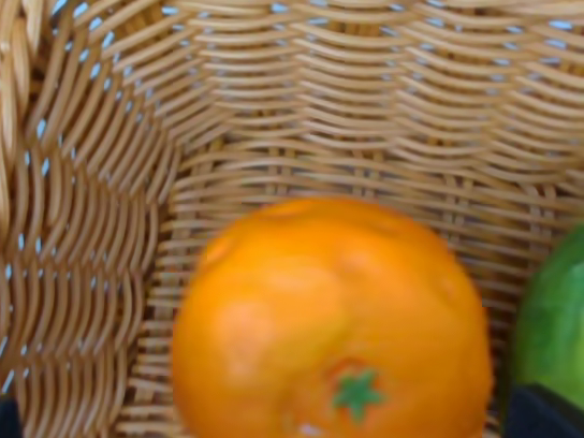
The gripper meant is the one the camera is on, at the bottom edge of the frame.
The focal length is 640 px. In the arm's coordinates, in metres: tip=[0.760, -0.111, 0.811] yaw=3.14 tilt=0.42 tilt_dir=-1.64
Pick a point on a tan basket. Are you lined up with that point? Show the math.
Tan basket: at (128, 123)
Going straight down, the gripper lands at: (260, 410)
Gap right in the image ≈ -0.032 m
Gap up in the image ≈ 0.069 m
Image right, in the arm's axes = (cos(yaw), sin(yaw)) = (cos(3.14), sin(3.14)) = (-1.000, 0.002)
Image up, in the arm's axes = (-sin(yaw), cos(yaw)) = (-0.002, -1.000)
Move = gap right × image right + gap up × image up = -0.032 × (-1.000, 0.002) + 0.069 × (-0.002, -1.000) = (0.032, -0.069) m
Target = tip + move = (0.760, -0.111) + (0.032, -0.069) = (0.792, -0.180) m
Distance to move = √(0.032² + (-0.069)²) = 0.076 m
Lined up (within 0.02 m)? 0.076 ≥ 0.02, so no
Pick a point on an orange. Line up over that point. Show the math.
Orange: at (333, 376)
Going straight down, the gripper lands at: (260, 410)
Gap right in the image ≈ 0.014 m
Gap up in the image ≈ 0.007 m
Image right, in the arm's axes = (cos(yaw), sin(yaw)) = (cos(3.14), sin(3.14)) = (-1.000, 0.002)
Image up, in the arm's axes = (-sin(yaw), cos(yaw)) = (-0.002, -1.000)
Move = gap right × image right + gap up × image up = 0.014 × (-1.000, 0.002) + 0.007 × (-0.002, -1.000) = (-0.014, -0.007) m
Target = tip + move = (0.760, -0.111) + (-0.014, -0.007) = (0.746, -0.118) m
Distance to move = √((-0.014)² + (-0.007)²) = 0.016 m
Lined up to begin with (within 0.02 m)? 0.016 < 0.02, so yes
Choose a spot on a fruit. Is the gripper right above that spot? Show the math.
Fruit: at (548, 349)
Going straight down, the gripper lands at: (260, 410)
Gap right in the image ≈ 0.066 m
Gap up in the image ≈ 0.011 m
Image right, in the arm's axes = (cos(yaw), sin(yaw)) = (cos(3.14), sin(3.14)) = (-1.000, 0.002)
Image up, in the arm's axes = (-sin(yaw), cos(yaw)) = (-0.002, -1.000)
Move = gap right × image right + gap up × image up = 0.066 × (-1.000, 0.002) + 0.011 × (-0.002, -1.000) = (-0.066, -0.011) m
Target = tip + move = (0.760, -0.111) + (-0.066, -0.011) = (0.694, -0.122) m
Distance to move = √((-0.066)² + (-0.011)²) = 0.067 m
Lined up (within 0.02 m)? 0.067 ≥ 0.02, so no
